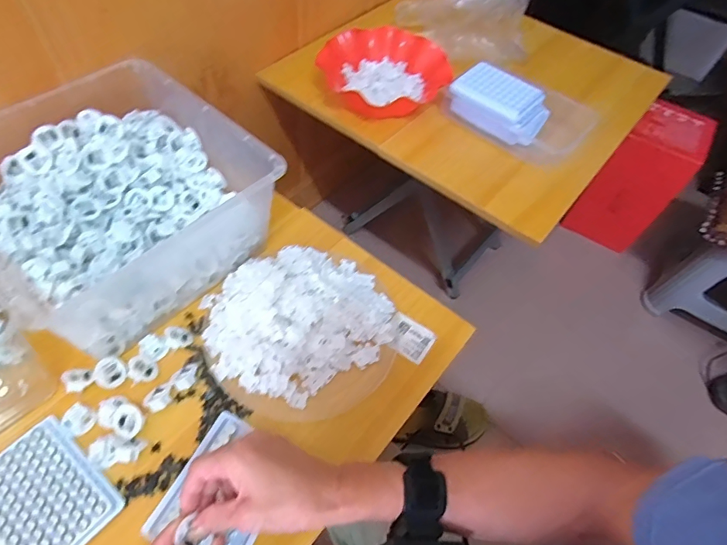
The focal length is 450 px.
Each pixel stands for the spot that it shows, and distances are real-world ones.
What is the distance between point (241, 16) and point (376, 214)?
55.8 centimetres

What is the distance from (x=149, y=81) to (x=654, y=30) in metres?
1.28

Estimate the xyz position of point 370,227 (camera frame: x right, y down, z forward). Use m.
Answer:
(0.016, -0.120, 1.238)

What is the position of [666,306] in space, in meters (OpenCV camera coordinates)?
(0.706, 0.080, 1.088)

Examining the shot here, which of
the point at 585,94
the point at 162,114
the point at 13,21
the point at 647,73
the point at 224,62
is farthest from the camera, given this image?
the point at 585,94

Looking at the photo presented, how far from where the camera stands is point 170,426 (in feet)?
1.50

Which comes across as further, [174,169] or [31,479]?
[174,169]

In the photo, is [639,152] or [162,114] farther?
[639,152]

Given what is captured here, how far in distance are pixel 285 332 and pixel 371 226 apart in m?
0.76

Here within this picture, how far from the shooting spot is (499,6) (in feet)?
2.74

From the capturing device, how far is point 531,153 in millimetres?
720

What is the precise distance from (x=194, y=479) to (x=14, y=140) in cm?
49.4

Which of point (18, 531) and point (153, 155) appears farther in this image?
point (153, 155)

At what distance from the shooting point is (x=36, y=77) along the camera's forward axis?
1.748 feet

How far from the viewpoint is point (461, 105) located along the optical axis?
0.74 metres

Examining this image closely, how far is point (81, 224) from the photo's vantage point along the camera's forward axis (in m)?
0.53

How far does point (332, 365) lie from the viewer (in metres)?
0.51

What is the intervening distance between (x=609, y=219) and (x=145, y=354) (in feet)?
3.71

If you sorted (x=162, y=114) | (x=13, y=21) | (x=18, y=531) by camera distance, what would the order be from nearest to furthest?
(x=18, y=531), (x=13, y=21), (x=162, y=114)

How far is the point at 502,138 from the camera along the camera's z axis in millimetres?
749

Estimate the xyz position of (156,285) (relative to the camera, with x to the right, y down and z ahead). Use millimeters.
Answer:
(-241, 15, 517)

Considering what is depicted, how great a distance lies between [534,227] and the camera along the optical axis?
0.98 m
